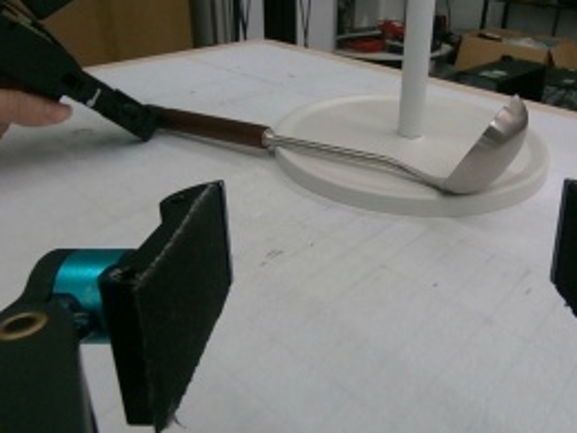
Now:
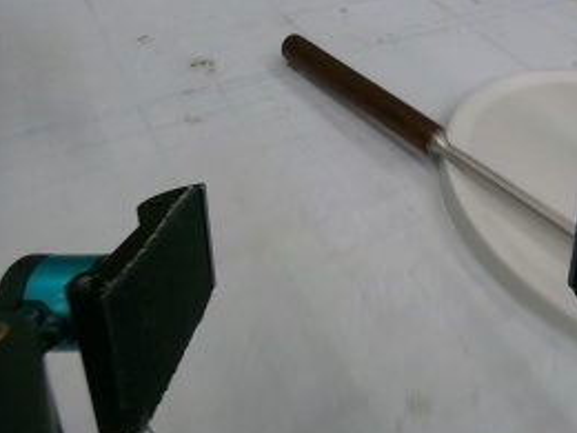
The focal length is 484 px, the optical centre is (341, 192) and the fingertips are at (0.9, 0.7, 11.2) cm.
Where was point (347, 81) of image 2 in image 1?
[194, 120]
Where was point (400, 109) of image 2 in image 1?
[236, 124]
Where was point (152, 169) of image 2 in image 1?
[64, 193]
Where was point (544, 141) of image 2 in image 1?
[345, 127]
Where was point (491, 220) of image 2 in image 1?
[313, 165]
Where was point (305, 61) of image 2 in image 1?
[163, 113]
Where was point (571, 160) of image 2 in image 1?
[363, 132]
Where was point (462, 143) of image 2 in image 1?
[287, 136]
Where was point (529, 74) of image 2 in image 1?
[331, 100]
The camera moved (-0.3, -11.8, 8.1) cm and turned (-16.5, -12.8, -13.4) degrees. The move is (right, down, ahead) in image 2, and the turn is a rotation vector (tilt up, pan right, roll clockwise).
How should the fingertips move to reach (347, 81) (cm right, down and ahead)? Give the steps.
Match in image 1: (194, 120)
Lens distortion: small
Without the rotation = (194, 120) rotated by (16.5, 12.8, 13.4) degrees = (336, -49)
Shift in y = -49 − 81 = -130 px
Pixels from centre = -49 − 192 = -241 px
Depth = (focal length × move down − pixels from centre × move ahead) ÷ shift = (484 × (-11.8) − (-241) × 8.1) ÷ (-130) = (-5711.2 − (-1952.1)) ÷ (-130) = -3759.1 ÷ (-130) = 28.9 cm
Right of the camera = (x − centre x) × depth ÷ focal length = (347 − 341) × 28.9 ÷ 484 = 0.4 cm
Down from the camera = (y − centre y) × depth ÷ focal length = (81 − 192) × 28.9 ÷ 484 = -6.6 cm
Offset = (right, down, depth) − fingertips = (0.4, -6.6, 28.9) − (0.9, 0.7, 11.2) = (-0.5, -7.3, 17.7) cm
Between the fingers? no
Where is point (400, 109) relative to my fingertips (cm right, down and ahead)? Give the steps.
Match in image 1: (236, 124)
Lens distortion: small
Without the rotation = (236, 124) rotated by (16.5, 12.8, 13.4) degrees = (378, -37)
Shift in y = -37 − 109 = -146 px
Pixels from centre = -37 − 192 = -229 px
Depth = (focal length × move down − pixels from centre × move ahead) ÷ shift = (484 × (-11.8) − (-229) × 8.1) ÷ (-146) = (-5711.2 − (-1854.9)) ÷ (-146) = -3856.3 ÷ (-146) = 26.4 cm
Right of the camera = (x − centre x) × depth ÷ focal length = (400 − 341) × 26.4 ÷ 484 = 3.2 cm
Down from the camera = (y − centre y) × depth ÷ focal length = (109 − 192) × 26.4 ÷ 484 = -4.5 cm
Offset = (right, down, depth) − fingertips = (3.2, -4.5, 26.4) − (0.9, 0.7, 11.2) = (2.3, -5.2, 15.2) cm
Between the fingers? no
